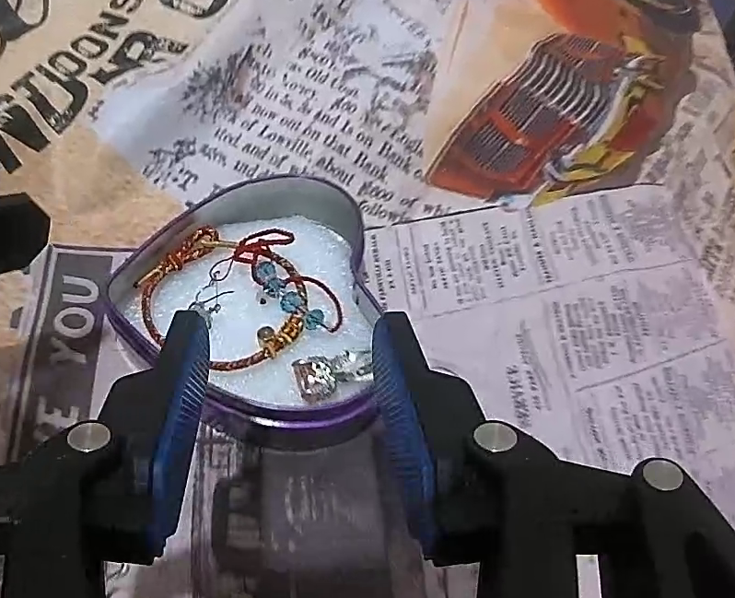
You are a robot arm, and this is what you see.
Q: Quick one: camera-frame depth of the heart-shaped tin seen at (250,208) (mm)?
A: Somewhere near 220 mm.
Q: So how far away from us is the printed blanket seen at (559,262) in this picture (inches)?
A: About 9.8 in.
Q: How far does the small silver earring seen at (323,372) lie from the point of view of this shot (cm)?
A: About 18.5 cm.
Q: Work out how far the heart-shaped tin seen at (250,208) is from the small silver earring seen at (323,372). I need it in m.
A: ~0.076 m
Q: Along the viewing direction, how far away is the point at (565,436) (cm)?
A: Its depth is about 20.7 cm.
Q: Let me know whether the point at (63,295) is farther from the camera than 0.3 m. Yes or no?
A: no
